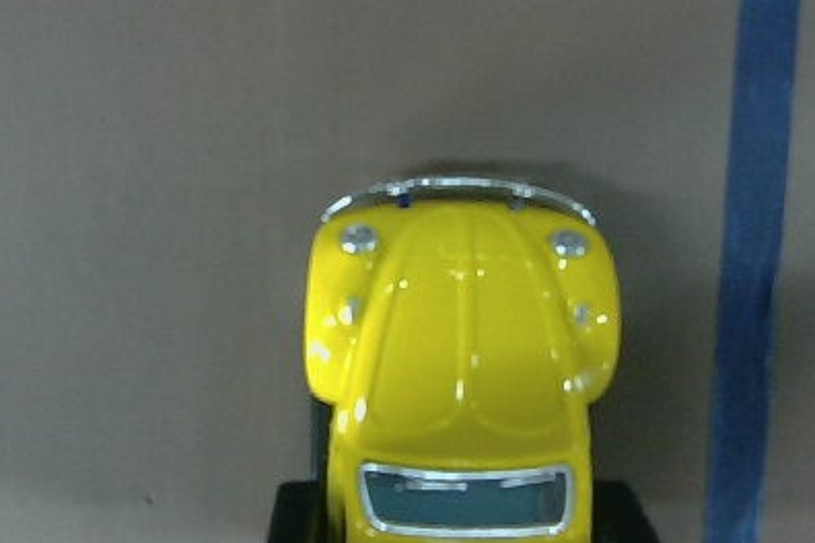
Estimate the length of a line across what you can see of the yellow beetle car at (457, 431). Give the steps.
Physical span ≈ 3.8 cm
Endpoints: (330, 431), (589, 431)
Span in pixels = 589 − 330 = 259 px
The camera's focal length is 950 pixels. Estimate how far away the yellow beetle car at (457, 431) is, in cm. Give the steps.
Depth = focal length × physical span / span in pixels = 950 × 3.8 / 259 = 13.9 cm
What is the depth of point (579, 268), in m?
0.150
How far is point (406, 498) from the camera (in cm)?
13.6
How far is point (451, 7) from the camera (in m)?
0.159
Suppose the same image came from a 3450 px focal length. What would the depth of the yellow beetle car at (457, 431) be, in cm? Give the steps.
Depth = focal length × physical span / span in pixels = 3450 × 3.8 / 259 = 50.6 cm
